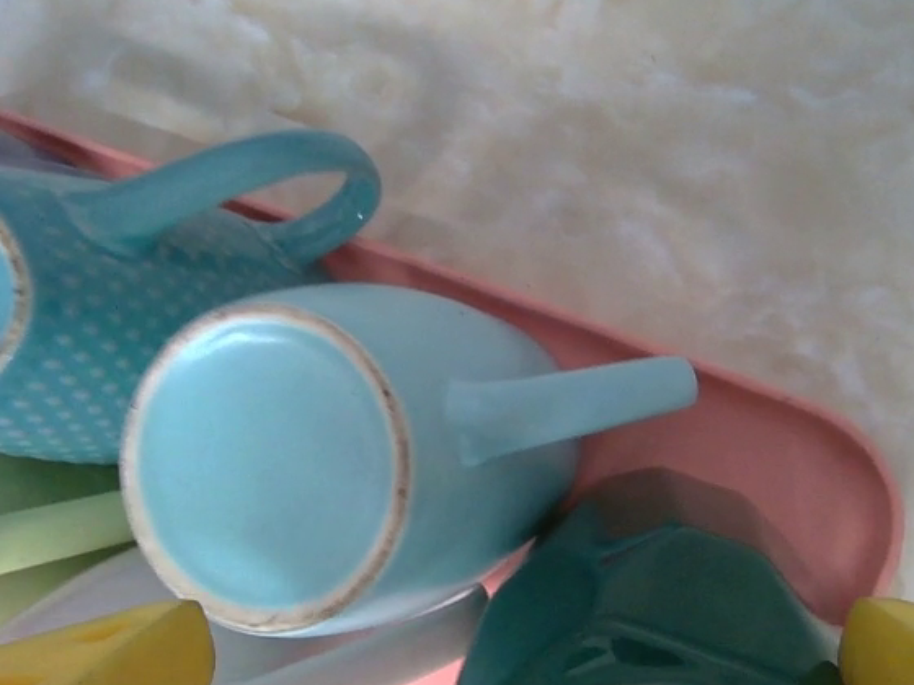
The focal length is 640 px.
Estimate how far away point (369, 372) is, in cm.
10.5
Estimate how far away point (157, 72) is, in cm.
24.5
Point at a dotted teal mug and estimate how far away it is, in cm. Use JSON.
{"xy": [98, 304], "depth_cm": 13.1}
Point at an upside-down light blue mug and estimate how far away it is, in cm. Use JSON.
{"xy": [278, 465], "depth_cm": 10.8}
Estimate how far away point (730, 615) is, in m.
0.097
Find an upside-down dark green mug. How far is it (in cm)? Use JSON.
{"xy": [653, 645], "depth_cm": 9.3}
